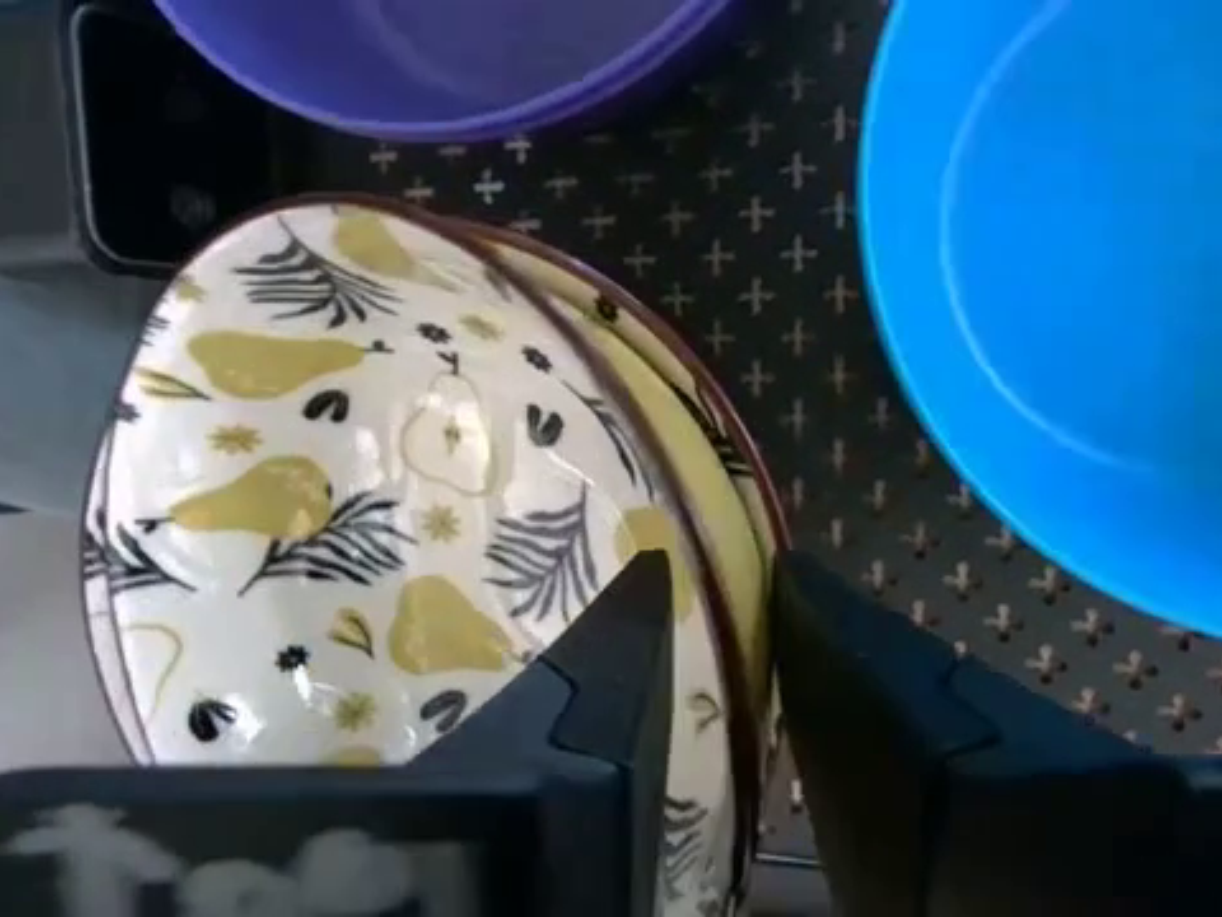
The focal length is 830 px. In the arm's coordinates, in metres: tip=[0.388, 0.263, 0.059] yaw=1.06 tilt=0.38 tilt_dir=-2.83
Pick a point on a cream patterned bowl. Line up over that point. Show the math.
Cream patterned bowl: at (385, 480)
Going straight down, the gripper lands at: (739, 598)
Gap right in the picture ~ -0.061 m
Gap up in the picture ~ 0.012 m
Picture right, in the arm's axes = (cos(yaw), sin(yaw)) = (cos(1.06), sin(1.06)) = (0.489, 0.872)
Picture up, in the arm's axes = (-sin(yaw), cos(yaw)) = (-0.872, 0.489)
Move = gap right * picture right + gap up * picture up = -0.061 * (0.489, 0.872) + 0.012 * (-0.872, 0.489) = (-0.040, -0.047) m
Target = tip + move = (0.388, 0.263) + (-0.040, -0.047) = (0.348, 0.216) m
Distance to move = sqrt((-0.040)**2 + (-0.047)**2) = 0.062 m
Lined up already (within 0.02 m)? 0.062 >= 0.02, so no
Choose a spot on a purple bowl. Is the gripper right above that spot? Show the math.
Purple bowl: at (423, 72)
Going straight down, the gripper lands at: (739, 598)
Gap right in the picture ~ -0.070 m
Gap up in the picture ~ 0.087 m
Picture right, in the arm's axes = (cos(yaw), sin(yaw)) = (cos(1.06), sin(1.06)) = (0.489, 0.872)
Picture up, in the arm's axes = (-sin(yaw), cos(yaw)) = (-0.872, 0.489)
Move = gap right * picture right + gap up * picture up = -0.070 * (0.489, 0.872) + 0.087 * (-0.872, 0.489) = (-0.110, -0.018) m
Target = tip + move = (0.388, 0.263) + (-0.110, -0.018) = (0.278, 0.245) m
Distance to move = sqrt((-0.110)**2 + (-0.018)**2) = 0.111 m
Lined up (within 0.02 m)? 0.111 >= 0.02, so no
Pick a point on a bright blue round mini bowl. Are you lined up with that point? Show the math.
Bright blue round mini bowl: at (1169, 189)
Going straight down, the gripper lands at: (739, 598)
Gap right in the picture ~ 0.061 m
Gap up in the picture ~ 0.059 m
Picture right, in the arm's axes = (cos(yaw), sin(yaw)) = (cos(1.06), sin(1.06)) = (0.489, 0.872)
Picture up, in the arm's axes = (-sin(yaw), cos(yaw)) = (-0.872, 0.489)
Move = gap right * picture right + gap up * picture up = 0.061 * (0.489, 0.872) + 0.059 * (-0.872, 0.489) = (-0.022, 0.082) m
Target = tip + move = (0.388, 0.263) + (-0.022, 0.082) = (0.366, 0.345) m
Distance to move = sqrt((-0.022)**2 + 0.082**2) = 0.085 m
Lined up (within 0.02 m)? 0.085 >= 0.02, so no
